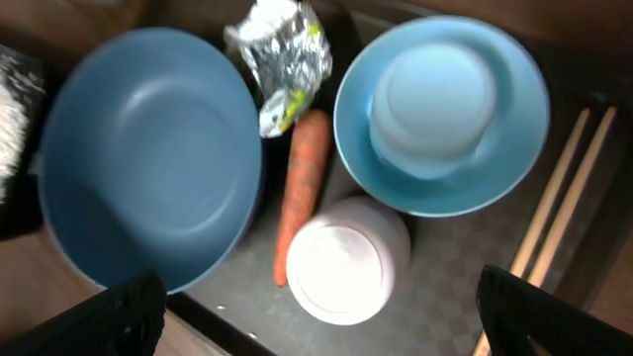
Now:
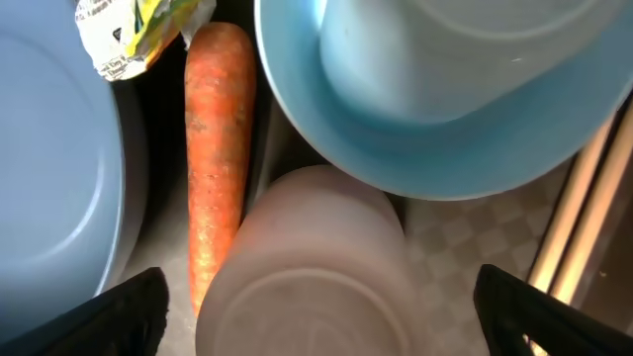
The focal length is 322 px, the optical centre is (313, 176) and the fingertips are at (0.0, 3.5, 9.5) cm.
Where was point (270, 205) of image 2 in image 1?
[329, 208]
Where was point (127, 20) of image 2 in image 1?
[280, 115]
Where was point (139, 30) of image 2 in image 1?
[284, 119]
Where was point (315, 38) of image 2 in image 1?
[366, 121]
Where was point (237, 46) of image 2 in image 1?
[323, 123]
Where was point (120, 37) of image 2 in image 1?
[276, 121]
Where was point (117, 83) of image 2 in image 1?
[263, 139]
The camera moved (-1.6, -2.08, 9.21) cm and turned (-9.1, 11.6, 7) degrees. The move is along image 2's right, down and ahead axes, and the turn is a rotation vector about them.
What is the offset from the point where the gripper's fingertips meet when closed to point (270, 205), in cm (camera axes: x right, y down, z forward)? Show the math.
In image 1: (329, 208)
Lens distortion: small
Without the rotation = (329, 208) rotated by (9.1, -11.6, -7) degrees = (264, 159)
Parallax in y = 159 − 205 = -46 px
Pixels from centre = 159 − 176 = -17 px
Depth = (focal length × move down − pixels from centre × move ahead) ÷ parallax = (322 × (-2.08) − (-17) × 9.21) ÷ (-46) = (-669.76 − (-156.57)) ÷ (-46) = -513.19 ÷ (-46) = 11.2 cm
Right of the camera = (x − centre x) × depth ÷ focal length = (270 − 313) × 11.2 ÷ 322 = -1.5 cm
Down from the camera = (y − centre y) × depth ÷ focal length = (205 − 176) × 11.2 ÷ 322 = 1.0 cm
From the fingertips = (right, down, depth) − fingertips = (-1.5, 1.0, 11.2) − (0.0, 3.5, 9.5) = (-1.5, -2.5, 1.7) cm
Between the fingers? no
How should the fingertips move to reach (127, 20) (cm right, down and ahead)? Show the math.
In image 1: (280, 115)
Lens distortion: small
Without the rotation = (280, 115) rotated by (9.1, -11.6, -7) degrees = (197, 65)
Parallax in x = 197 − 127 = 70 px
Pixels from centre = 197 − 313 = -116 px
Depth = (focal length × move right − pixels from centre × move ahead) ÷ parallax = (322 × (-1.6) − (-116) × 9.21) ÷ 70 = (-515.2 − (-1068.36)) ÷ 70 = 553.16 ÷ 70 = 7.9 cm
Right of the camera = (x − centre x) × depth ÷ focal length = (127 − 313) × 7.9 ÷ 322 = -4.6 cm
Down from the camera = (y − centre y) × depth ÷ focal length = (20 − 176) × 7.9 ÷ 322 = -3.8 cm
From the fingertips = (right, down, depth) − fingertips = (-4.6, -3.8, 7.9) − (0.0, 3.5, 9.5) = (-4.6, -7.3, -1.6) cm
Between the fingers? no
